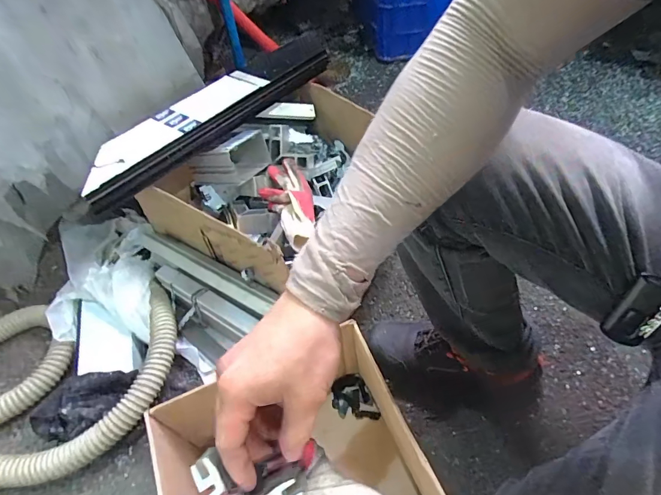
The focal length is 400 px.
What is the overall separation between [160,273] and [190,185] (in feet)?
0.770

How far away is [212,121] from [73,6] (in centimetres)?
27.8

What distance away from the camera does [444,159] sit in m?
0.286

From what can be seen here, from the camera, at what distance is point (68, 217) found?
0.955m

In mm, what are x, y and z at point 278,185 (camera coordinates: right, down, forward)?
(-112, -134, 857)

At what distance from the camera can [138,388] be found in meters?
0.669

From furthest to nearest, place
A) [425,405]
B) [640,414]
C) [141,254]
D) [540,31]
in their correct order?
[141,254] → [425,405] → [640,414] → [540,31]

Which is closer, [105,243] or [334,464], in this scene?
[334,464]

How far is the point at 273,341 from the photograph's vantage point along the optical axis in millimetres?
287

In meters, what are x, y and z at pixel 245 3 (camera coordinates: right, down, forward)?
(-0.253, -0.728, 1.196)

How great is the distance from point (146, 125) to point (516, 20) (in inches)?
27.30

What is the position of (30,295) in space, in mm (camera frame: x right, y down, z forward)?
(-671, 106, 897)

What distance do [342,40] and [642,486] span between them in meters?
1.721

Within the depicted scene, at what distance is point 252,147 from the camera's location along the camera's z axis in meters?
0.972

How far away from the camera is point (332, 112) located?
101.3 cm

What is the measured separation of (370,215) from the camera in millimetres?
288

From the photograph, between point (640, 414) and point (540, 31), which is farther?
point (640, 414)

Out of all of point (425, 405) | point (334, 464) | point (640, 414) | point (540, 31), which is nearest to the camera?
point (540, 31)

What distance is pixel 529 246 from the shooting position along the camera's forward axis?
386 millimetres

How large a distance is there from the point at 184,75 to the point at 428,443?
87.9 cm

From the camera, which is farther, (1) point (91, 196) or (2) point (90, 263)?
(2) point (90, 263)

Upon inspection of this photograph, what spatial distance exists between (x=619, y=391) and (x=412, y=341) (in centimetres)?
35.7

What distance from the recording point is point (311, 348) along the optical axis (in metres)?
0.281
